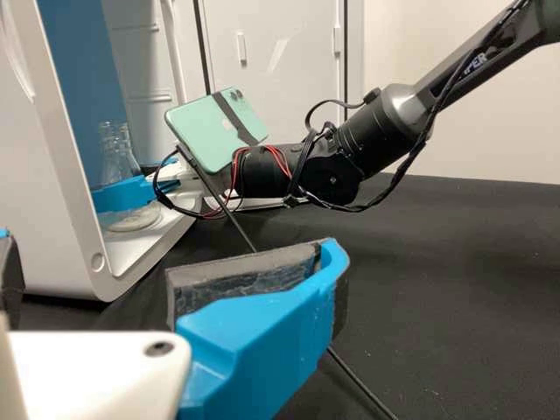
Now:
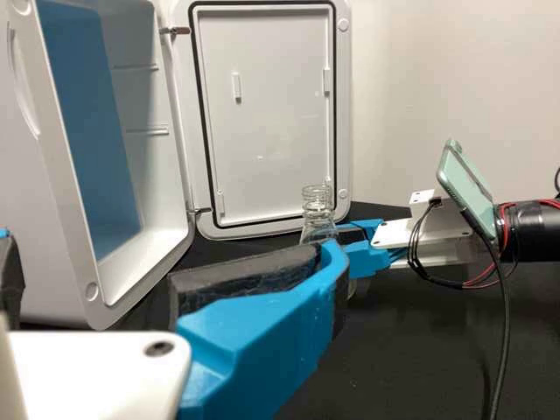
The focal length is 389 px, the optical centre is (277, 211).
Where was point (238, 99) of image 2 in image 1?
[243, 61]
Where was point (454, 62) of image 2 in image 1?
[473, 19]
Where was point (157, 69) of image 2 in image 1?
[157, 30]
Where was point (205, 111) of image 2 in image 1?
[209, 75]
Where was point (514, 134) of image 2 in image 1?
[535, 96]
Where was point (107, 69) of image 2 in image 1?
[105, 31]
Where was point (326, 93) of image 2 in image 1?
[337, 53]
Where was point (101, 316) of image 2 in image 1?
[109, 287]
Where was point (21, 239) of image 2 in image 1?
[21, 208]
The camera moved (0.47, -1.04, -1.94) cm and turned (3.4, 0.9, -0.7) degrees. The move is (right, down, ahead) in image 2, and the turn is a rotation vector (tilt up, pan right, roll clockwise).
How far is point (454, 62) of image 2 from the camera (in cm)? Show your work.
Match in image 1: (473, 19)
Lens distortion: small
Corrected for the turn = (473, 19) rotated by (-3.4, -0.9, 0.7) degrees = (462, 51)
Shift in y = 51 - 62 = -11 px
Pixels from centre = 51 - 211 = -160 px
Depth = (focal length * move down - pixels from centre * move ahead) / shift = (389 * (-1.04) - (-160) * (-1.94)) / (-11) = (-404.56 - 310.4) / (-11) = -714.96 / (-11) = 65.0 cm
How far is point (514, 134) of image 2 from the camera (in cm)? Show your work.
Match in image 1: (535, 96)
Lens distortion: too large to triangulate
Depth by eye: about 64.8 cm
